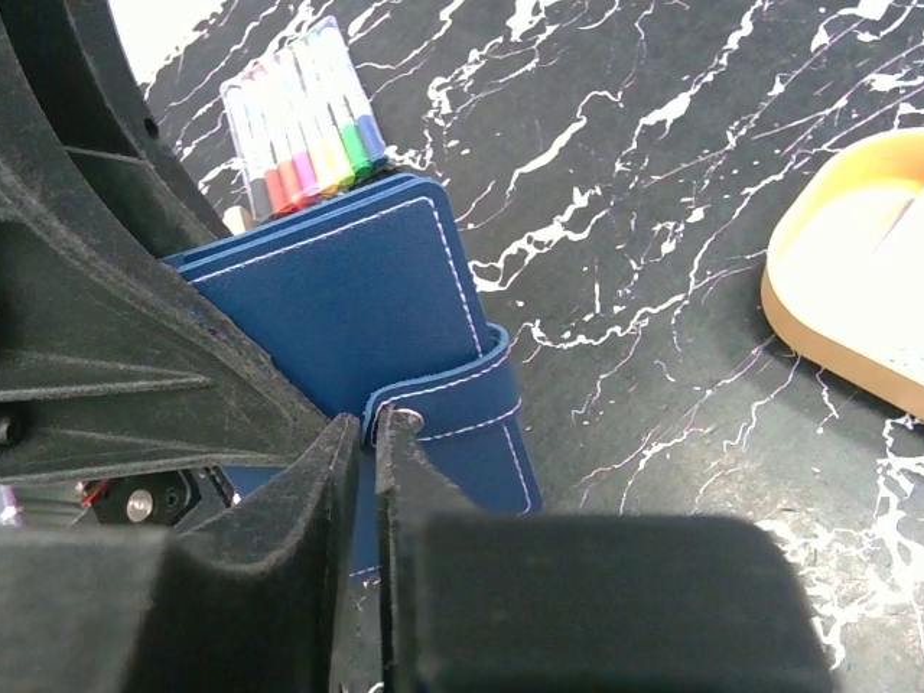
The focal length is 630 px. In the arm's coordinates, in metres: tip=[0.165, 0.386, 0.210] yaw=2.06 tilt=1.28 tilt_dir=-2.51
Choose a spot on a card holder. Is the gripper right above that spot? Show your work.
Card holder: pixel (342, 288)
Going straight down, the gripper lands at: (535, 515)
Gap right in the image: about 0.009 m (measured parallel to the ground, though from here the point appears left of the landing spot)
Gap up in the image: about 0.023 m
Image right, in the arm's axes = (cos(yaw), sin(yaw)) = (cos(2.06), sin(2.06)) = (-0.470, 0.883)
Image up, in the arm's axes = (-sin(yaw), cos(yaw)) = (-0.883, -0.470)
Move = gap right * image right + gap up * image up = 0.009 * (-0.470, 0.883) + 0.023 * (-0.883, -0.470) = (-0.025, -0.003) m
Goal = tip + move = (0.165, 0.386) + (-0.025, -0.003) = (0.140, 0.383) m
Length of the move = sqrt((-0.025)^2 + (-0.003)^2) = 0.025 m
Lined up (within 0.02 m)? 0.025 >= 0.02, so no
